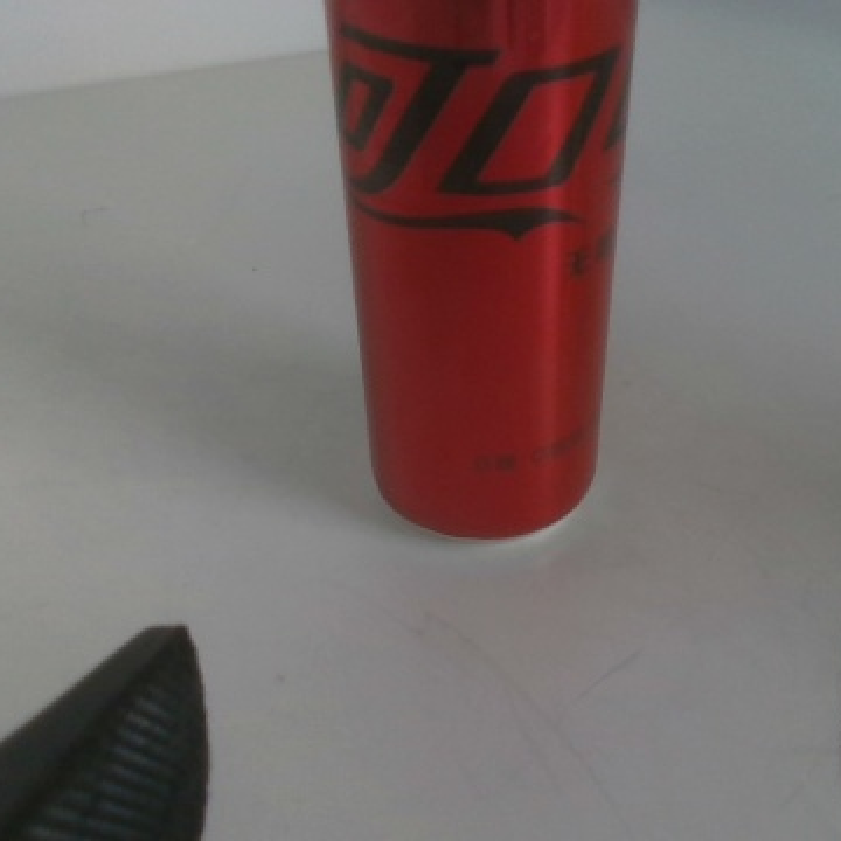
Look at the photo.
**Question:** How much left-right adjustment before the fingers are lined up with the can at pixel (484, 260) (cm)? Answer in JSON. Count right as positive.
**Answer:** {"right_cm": -0.6}

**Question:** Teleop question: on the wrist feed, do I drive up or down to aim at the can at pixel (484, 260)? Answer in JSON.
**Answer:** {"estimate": "up"}

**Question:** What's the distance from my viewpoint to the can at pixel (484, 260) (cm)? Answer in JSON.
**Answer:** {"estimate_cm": 19.0}

